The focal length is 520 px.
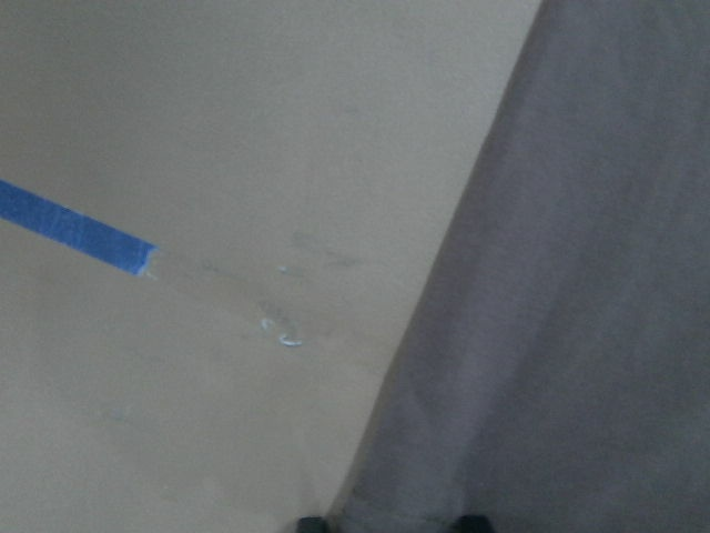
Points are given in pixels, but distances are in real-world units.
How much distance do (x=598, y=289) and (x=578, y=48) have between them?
0.238 feet

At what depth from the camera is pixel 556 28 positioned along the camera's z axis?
0.508 ft

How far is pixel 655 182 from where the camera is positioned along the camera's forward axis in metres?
0.155

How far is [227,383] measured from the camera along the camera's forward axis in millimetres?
151

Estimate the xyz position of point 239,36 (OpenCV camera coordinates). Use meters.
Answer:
(-0.034, -0.069, 0.152)

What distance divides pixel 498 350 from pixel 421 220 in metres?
0.044

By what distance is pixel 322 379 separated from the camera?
0.152 meters

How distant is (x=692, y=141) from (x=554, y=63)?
0.159ft

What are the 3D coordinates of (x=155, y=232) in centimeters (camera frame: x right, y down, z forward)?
(-5.8, -1.1, 15.1)

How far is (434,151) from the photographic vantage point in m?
0.154

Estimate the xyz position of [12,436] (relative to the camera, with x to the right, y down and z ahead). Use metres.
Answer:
(-0.100, 0.049, 0.150)

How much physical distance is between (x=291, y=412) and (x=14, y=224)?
0.320 feet

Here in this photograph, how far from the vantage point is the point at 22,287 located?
150 mm

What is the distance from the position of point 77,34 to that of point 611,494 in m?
0.208

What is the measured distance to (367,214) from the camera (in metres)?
0.153

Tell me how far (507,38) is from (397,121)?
42 millimetres

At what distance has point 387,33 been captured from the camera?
0.154m

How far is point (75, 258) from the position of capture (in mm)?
151
